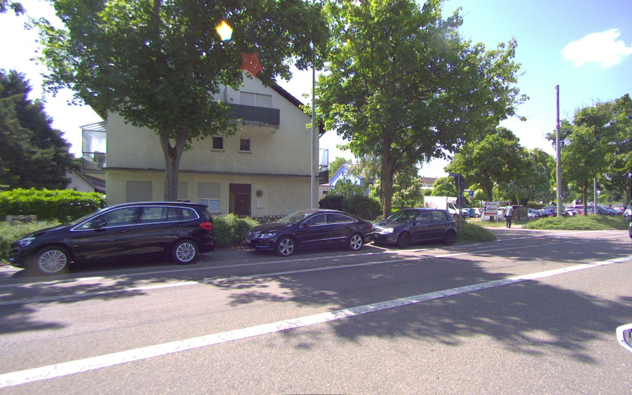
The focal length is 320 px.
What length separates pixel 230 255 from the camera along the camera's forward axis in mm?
9555

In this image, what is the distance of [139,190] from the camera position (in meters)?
17.6

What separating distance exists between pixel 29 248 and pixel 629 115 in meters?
44.0

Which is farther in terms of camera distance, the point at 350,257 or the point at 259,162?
the point at 259,162

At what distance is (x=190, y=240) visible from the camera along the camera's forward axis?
873 centimetres

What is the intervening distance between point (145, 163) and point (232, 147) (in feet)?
15.7

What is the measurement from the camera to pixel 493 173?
115 ft

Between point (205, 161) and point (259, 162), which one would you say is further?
point (259, 162)

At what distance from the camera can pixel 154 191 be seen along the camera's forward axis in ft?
58.7

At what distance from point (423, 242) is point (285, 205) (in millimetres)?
9835

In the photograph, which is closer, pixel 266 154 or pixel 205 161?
pixel 205 161

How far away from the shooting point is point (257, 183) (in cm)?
2002

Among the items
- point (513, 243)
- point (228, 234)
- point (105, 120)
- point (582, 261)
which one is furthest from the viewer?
point (105, 120)

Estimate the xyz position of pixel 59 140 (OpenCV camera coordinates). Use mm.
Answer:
(-31847, -7025, 39881)

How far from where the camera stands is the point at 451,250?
35.4 feet

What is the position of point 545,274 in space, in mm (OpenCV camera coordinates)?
(4706, 1474, 6702)

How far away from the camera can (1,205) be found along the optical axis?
11.6 metres

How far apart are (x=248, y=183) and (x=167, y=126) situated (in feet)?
30.8

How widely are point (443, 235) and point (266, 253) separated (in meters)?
7.74

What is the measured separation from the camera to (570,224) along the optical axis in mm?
23558

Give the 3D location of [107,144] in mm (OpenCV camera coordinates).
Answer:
(-11058, -2770, 17005)

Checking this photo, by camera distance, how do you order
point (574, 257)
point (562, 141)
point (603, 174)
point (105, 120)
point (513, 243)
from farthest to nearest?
point (603, 174)
point (562, 141)
point (105, 120)
point (513, 243)
point (574, 257)

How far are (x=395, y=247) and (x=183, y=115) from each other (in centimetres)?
861
